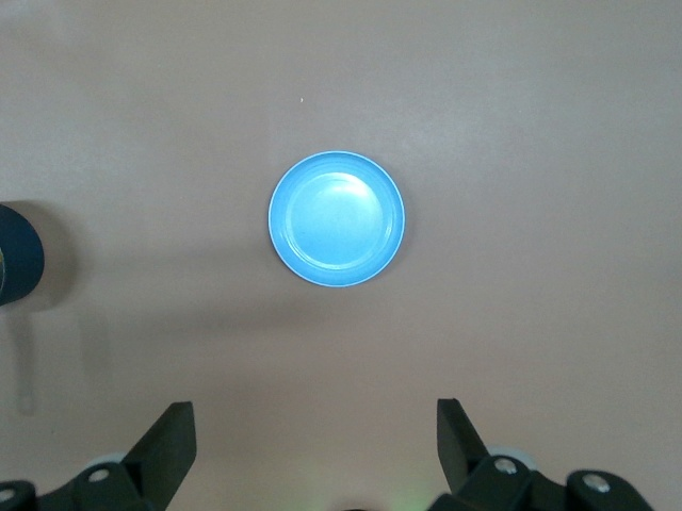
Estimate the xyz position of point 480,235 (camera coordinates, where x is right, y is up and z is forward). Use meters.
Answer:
(0.204, 0.032, 0.616)

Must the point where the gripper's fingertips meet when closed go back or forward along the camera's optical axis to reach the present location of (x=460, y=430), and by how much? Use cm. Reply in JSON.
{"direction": "back", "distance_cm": 4.1}

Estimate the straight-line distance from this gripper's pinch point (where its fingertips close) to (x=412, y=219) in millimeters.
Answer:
478

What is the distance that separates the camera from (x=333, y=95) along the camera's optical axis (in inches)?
23.08

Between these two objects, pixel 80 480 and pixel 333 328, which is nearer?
pixel 80 480

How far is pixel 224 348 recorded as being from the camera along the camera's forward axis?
25.75 inches

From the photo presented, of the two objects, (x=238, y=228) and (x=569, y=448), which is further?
(x=569, y=448)

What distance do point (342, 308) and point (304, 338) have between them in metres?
0.08

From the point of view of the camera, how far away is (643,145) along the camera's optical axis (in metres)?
0.59

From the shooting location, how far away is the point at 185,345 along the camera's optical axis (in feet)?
2.15

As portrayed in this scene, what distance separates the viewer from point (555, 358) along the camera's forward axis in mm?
646

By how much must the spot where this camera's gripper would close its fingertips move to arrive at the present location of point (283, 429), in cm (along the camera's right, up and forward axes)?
(-8.7, -22.4, 51.1)

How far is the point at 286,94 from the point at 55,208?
0.39m

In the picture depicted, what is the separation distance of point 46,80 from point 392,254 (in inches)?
22.10

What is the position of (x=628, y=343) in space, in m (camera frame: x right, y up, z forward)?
(0.446, -0.135, 0.640)

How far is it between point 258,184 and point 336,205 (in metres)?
0.12

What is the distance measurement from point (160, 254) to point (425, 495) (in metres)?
0.59

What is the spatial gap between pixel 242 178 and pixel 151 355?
32.0 cm

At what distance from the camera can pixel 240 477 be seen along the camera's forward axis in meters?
0.69

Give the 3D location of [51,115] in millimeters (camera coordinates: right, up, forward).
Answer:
(-428, 208, 599)

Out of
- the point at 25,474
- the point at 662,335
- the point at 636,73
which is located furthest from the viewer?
the point at 25,474

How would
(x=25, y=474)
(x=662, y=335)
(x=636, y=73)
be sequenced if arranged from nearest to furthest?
(x=636, y=73), (x=662, y=335), (x=25, y=474)

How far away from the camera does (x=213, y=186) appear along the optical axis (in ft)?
2.01

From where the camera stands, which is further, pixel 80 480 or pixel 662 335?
pixel 662 335

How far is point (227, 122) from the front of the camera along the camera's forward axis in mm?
596

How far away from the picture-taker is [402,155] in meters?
0.60

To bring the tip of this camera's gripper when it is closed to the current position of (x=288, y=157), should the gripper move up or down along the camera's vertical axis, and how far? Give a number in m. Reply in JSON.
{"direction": "up", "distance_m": 0.206}
